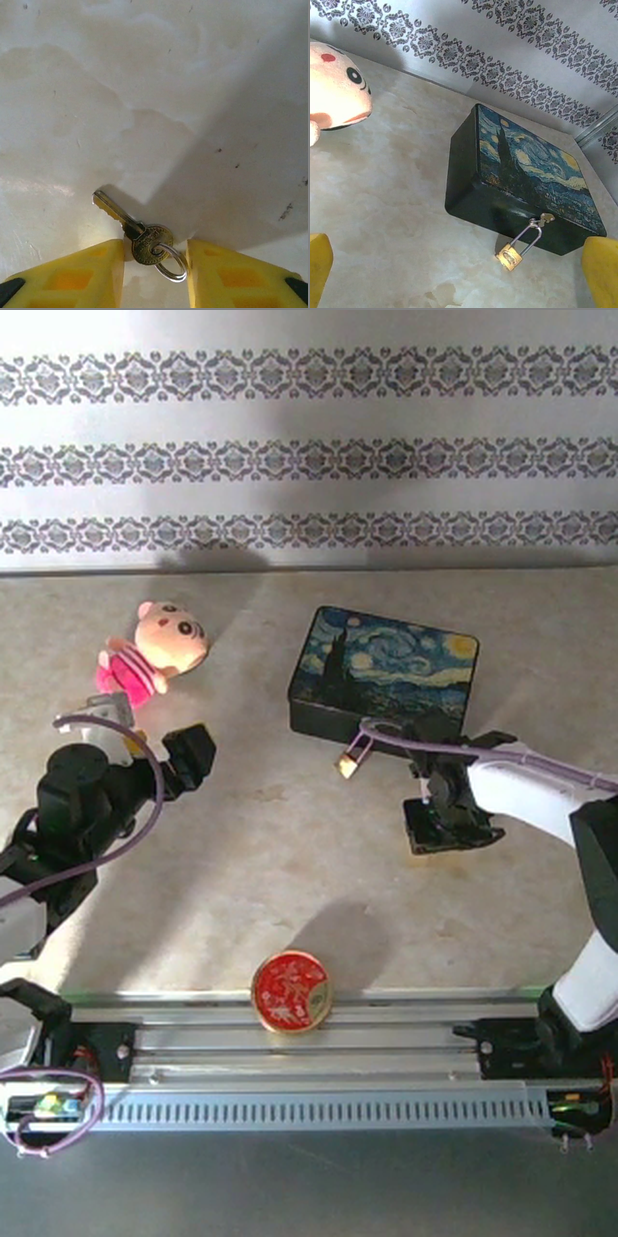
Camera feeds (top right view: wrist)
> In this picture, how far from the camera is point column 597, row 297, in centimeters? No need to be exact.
9 centimeters
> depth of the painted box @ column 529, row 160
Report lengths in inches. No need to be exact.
16 inches
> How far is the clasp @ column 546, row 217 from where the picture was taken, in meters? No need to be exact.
0.35 meters
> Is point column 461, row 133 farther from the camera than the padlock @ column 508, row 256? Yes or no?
yes
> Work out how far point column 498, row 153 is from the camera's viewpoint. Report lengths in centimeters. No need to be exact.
36 centimeters
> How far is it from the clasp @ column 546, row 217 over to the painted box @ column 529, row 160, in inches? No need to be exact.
4 inches
